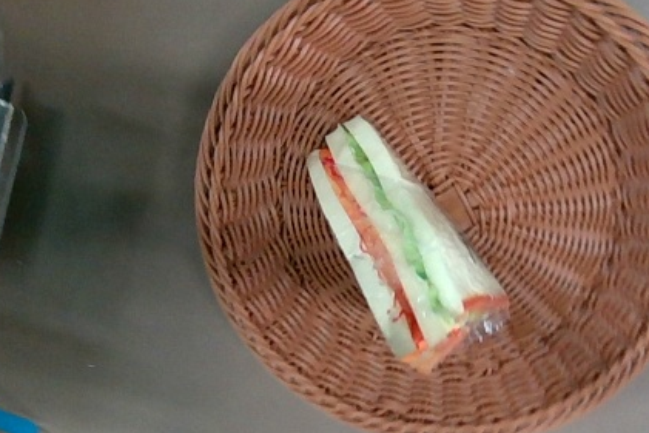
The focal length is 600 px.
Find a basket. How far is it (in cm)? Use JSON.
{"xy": [527, 94], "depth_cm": 34.9}
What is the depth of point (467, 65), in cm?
34.7
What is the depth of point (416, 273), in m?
0.295
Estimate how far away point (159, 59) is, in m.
0.378
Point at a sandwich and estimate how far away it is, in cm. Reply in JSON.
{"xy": [435, 298], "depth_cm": 29.0}
